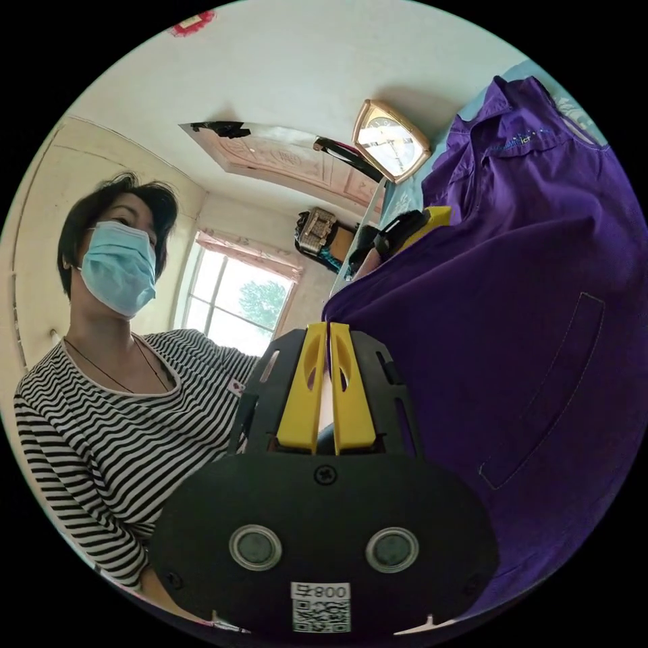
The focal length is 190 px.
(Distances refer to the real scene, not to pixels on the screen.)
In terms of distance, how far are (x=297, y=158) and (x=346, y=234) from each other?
1367mm

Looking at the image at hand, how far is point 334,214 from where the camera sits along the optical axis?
7.978 feet

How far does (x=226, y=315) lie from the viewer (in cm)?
404.2

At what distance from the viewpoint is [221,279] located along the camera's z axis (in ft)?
12.42

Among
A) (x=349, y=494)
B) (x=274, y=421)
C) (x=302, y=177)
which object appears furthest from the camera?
(x=302, y=177)

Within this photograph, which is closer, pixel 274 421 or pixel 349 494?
pixel 349 494

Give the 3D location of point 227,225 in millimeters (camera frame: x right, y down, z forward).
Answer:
(-2026, -2108, 3208)

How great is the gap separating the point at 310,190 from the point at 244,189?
4.545 ft

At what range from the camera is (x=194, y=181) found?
246.8 cm

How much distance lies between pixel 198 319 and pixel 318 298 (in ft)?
10.09

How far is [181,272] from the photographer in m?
3.49

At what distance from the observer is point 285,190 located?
217.8 centimetres

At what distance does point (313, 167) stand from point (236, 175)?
4.484ft

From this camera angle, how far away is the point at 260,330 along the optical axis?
13.481 feet

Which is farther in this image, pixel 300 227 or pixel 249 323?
pixel 249 323

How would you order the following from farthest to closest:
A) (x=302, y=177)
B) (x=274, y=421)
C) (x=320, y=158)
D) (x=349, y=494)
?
(x=302, y=177)
(x=320, y=158)
(x=274, y=421)
(x=349, y=494)

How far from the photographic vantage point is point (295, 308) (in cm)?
377.7

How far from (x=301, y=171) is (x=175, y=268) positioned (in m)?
3.46

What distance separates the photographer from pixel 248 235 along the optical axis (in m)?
3.30

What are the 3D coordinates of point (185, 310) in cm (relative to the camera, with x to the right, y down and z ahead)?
(-361.5, -47.4, 402.7)

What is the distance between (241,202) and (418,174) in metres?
3.70

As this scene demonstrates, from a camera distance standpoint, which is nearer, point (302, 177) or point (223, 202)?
point (302, 177)

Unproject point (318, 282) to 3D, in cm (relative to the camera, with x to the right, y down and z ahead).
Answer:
(-17.6, -90.7, 360.4)
